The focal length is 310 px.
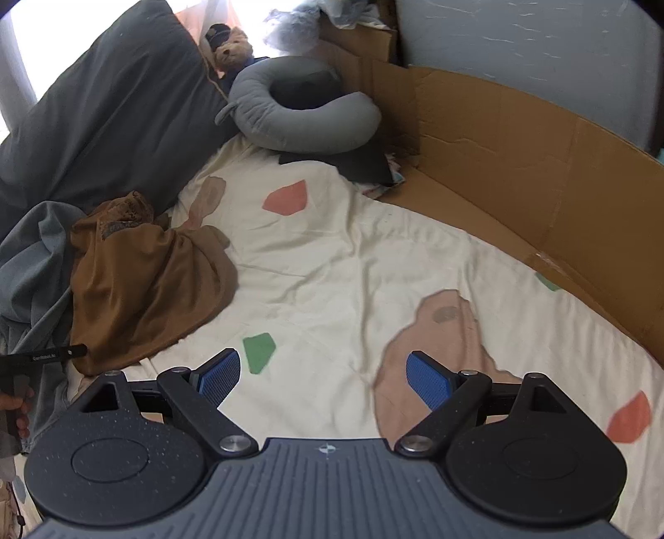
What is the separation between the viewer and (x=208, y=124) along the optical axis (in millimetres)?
507

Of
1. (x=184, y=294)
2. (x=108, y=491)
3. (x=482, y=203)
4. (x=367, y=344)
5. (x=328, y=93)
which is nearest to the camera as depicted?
(x=108, y=491)

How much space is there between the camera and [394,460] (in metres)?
0.05

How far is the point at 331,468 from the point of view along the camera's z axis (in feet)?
0.16

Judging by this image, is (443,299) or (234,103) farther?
(234,103)

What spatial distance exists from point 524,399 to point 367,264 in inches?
12.84

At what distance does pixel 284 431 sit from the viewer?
0.878 feet

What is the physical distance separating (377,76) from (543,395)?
575mm

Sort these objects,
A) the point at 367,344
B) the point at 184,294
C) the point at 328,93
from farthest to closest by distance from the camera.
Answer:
the point at 328,93 → the point at 184,294 → the point at 367,344

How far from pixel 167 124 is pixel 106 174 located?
0.495 feet

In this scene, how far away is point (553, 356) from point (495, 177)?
10.89 inches

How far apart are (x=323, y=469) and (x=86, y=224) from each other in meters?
0.57

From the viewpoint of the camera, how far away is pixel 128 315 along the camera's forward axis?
1.130 feet

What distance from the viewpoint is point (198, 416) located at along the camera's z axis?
62 millimetres

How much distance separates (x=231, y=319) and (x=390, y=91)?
47.1 cm

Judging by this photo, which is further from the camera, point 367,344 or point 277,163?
point 277,163

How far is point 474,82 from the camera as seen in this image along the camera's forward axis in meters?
0.34

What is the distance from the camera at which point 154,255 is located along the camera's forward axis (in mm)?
381

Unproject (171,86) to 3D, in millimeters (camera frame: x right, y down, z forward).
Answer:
(-308, -371, 444)

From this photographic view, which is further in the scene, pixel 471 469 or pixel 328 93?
pixel 328 93

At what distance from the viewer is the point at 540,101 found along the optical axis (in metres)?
0.27

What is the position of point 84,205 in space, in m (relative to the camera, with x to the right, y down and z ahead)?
(-0.462, -0.140, 0.422)

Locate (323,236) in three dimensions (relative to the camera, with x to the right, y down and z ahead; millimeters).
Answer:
(-13, -62, 433)
